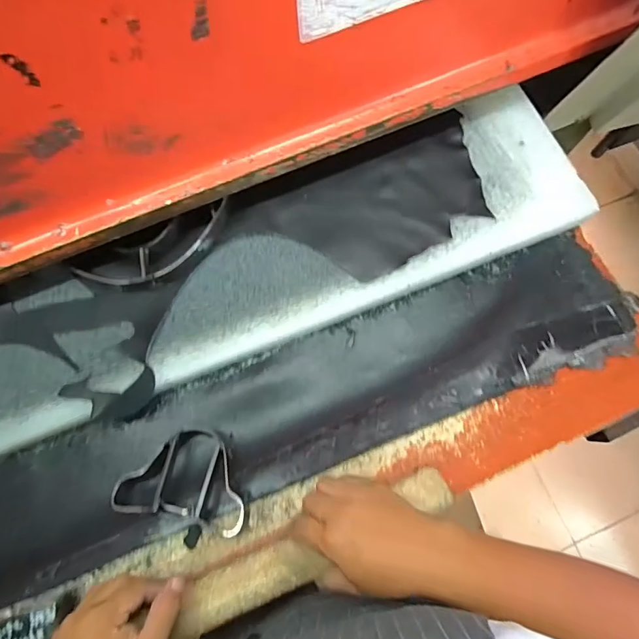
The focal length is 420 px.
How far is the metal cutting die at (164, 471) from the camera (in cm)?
41.7
